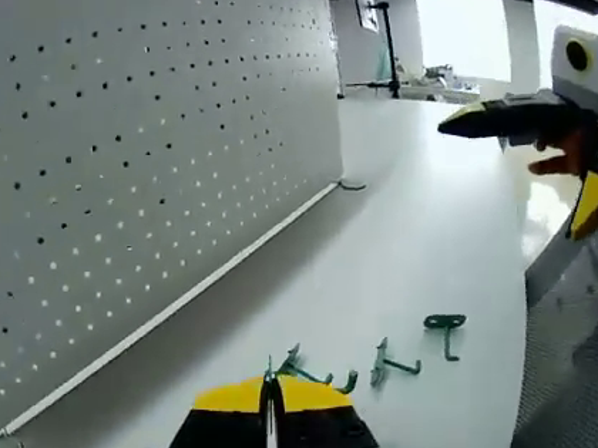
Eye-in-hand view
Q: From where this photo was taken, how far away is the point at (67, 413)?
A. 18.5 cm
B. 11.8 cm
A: A.
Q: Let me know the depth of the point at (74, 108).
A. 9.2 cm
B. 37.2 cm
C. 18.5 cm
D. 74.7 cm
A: C.
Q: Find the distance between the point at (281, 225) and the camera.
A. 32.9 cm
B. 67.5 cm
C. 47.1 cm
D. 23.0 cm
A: C.
